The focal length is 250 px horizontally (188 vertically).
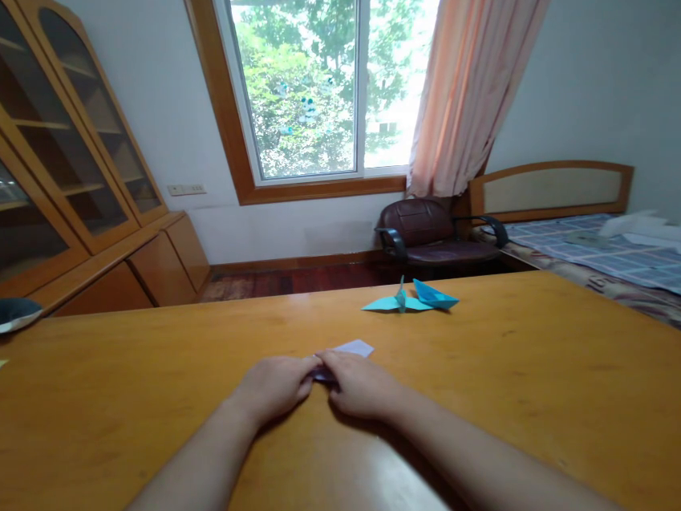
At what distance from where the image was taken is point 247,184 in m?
1.521

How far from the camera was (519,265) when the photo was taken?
1.566m

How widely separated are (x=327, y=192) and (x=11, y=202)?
1.543 meters

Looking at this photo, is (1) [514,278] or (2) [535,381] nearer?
(2) [535,381]

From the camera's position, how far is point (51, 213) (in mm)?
690

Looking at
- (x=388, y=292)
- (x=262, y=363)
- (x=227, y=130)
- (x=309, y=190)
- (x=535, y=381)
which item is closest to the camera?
(x=262, y=363)

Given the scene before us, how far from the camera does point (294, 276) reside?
6.189 ft

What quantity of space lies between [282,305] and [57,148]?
1918 mm

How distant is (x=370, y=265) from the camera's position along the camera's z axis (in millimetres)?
2011

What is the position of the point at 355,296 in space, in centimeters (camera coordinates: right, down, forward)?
(3.2, 12.8, 61.8)

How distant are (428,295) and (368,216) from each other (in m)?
1.379

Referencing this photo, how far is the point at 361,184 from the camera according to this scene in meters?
1.798

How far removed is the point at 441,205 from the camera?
1857 mm

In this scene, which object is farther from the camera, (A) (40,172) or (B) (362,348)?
(A) (40,172)

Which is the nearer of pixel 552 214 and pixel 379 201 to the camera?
pixel 379 201

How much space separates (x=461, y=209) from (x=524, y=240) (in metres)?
0.446

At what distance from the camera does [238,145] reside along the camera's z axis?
1372mm

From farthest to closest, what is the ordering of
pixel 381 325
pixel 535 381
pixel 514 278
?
pixel 514 278, pixel 381 325, pixel 535 381

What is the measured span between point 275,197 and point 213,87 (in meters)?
0.850

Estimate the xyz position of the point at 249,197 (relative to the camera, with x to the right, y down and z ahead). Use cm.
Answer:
(-61.4, -51.6, 158.8)

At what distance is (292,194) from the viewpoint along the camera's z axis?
1701 millimetres

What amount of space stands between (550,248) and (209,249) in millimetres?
2111

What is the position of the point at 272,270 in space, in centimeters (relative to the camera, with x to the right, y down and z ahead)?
(-54.5, 15.7, 195.0)
